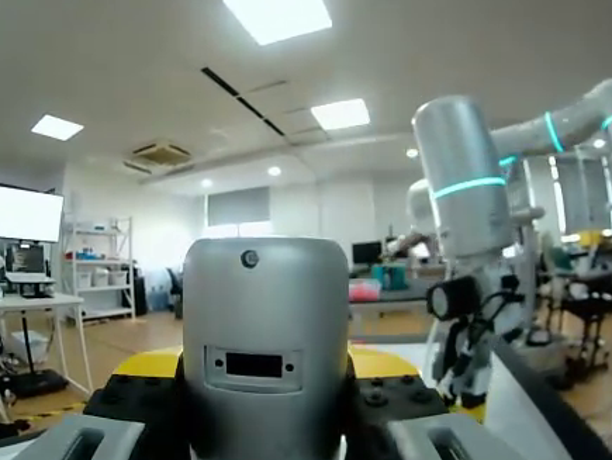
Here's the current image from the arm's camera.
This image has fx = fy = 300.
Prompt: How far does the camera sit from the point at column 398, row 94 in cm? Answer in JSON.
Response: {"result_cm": 293}

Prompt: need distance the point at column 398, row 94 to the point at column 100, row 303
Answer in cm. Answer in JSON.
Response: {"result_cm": 527}

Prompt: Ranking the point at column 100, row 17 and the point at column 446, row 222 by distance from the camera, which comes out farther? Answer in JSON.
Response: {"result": "point at column 100, row 17"}

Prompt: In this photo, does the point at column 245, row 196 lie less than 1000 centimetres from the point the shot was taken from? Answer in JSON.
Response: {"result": true}

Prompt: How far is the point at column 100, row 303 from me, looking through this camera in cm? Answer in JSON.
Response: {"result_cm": 397}

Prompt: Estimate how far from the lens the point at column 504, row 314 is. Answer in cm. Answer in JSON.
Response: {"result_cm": 27}

